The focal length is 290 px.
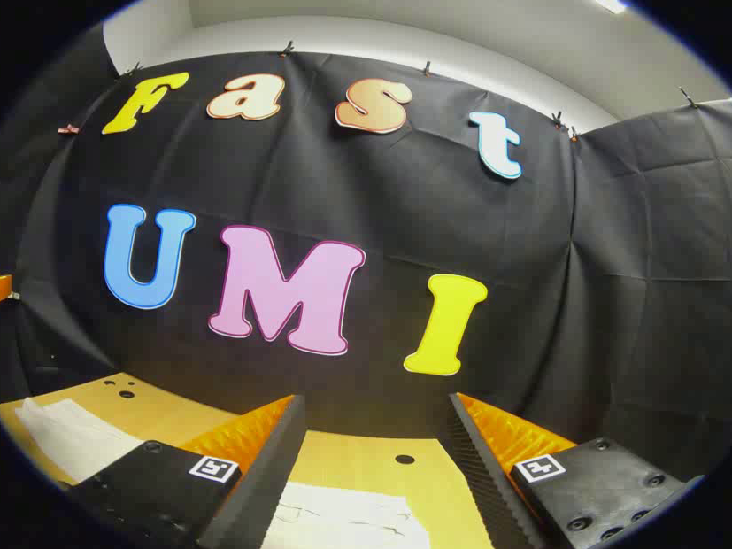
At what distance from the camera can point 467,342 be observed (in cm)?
70.4

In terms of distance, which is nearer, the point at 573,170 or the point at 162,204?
the point at 162,204

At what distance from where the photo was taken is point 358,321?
0.673 metres

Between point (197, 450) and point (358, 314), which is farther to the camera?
point (358, 314)

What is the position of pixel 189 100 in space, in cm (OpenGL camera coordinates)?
(-53.0, 59.0, -56.9)

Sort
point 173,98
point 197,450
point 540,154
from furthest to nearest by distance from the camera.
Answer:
point 540,154 → point 173,98 → point 197,450

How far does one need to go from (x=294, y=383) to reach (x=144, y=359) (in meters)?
0.447

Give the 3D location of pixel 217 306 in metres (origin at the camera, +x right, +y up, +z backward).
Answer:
(-0.370, -0.090, -0.633)

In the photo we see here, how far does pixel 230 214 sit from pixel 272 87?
0.484 m

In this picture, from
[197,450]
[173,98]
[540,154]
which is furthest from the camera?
[540,154]

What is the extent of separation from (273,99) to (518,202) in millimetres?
795

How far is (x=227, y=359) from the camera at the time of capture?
0.642 meters

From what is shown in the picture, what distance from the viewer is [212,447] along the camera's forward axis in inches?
3.00

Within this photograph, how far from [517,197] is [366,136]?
1.528 ft

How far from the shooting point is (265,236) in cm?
64.0

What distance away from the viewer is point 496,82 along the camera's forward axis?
77.2 cm

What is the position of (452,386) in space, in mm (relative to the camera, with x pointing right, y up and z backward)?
(242, -356, -712)

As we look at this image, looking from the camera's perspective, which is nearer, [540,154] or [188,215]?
[188,215]

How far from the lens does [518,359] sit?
0.724 metres

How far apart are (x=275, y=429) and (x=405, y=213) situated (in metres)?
0.634

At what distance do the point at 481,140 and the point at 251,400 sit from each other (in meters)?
1.061

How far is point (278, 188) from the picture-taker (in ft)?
2.124

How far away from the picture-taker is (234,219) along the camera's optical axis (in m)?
0.634
